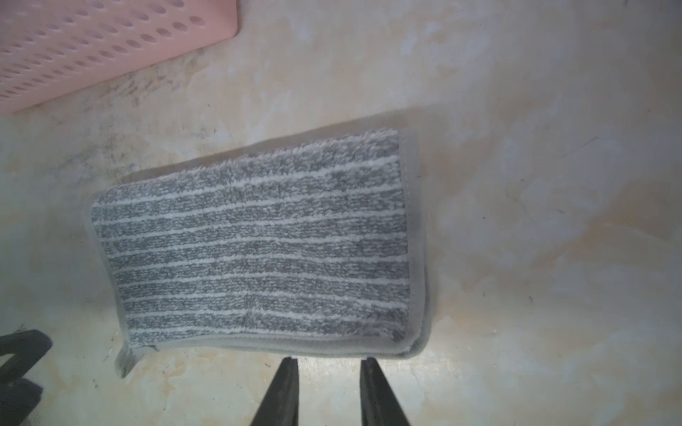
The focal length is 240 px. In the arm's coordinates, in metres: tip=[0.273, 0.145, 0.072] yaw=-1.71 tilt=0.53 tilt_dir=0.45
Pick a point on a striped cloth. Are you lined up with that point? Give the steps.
Striped cloth: at (261, 244)
Where the gripper would land: (365, 308)
Offset right in the image ≈ -0.067 m
Offset up in the image ≈ 0.034 m
Image right, in the arm's axes = (cos(yaw), sin(yaw)) = (cos(-1.71), sin(-1.71)) = (-0.139, -0.990)
Image up, in the arm's axes = (-sin(yaw), cos(yaw)) = (0.990, -0.139)
Move = offset right × image right + offset up × image up = -0.067 × (-0.139, -0.990) + 0.034 × (0.990, -0.139) = (0.043, 0.062) m
New position = tip + move = (0.273, 0.145) + (0.043, 0.062) = (0.316, 0.207) m
Length of the move = √(0.043² + 0.062²) = 0.075 m
Lined up (within 0.02 m)? 0.075 ≥ 0.02, so no
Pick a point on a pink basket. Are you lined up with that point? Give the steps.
Pink basket: at (69, 43)
Where the gripper would land: (365, 308)
Offset right in the image ≈ -0.207 m
Offset up in the image ≈ 0.165 m
Image right, in the arm's axes = (cos(yaw), sin(yaw)) = (cos(-1.71), sin(-1.71)) = (-0.139, -0.990)
Image up, in the arm's axes = (-sin(yaw), cos(yaw)) = (0.990, -0.139)
Move = offset right × image right + offset up × image up = -0.207 × (-0.139, -0.990) + 0.165 × (0.990, -0.139) = (0.192, 0.182) m
New position = tip + move = (0.273, 0.145) + (0.192, 0.182) = (0.465, 0.327) m
Length of the move = √(0.192² + 0.182²) = 0.265 m
Lined up (within 0.02 m)? 0.265 ≥ 0.02, so no
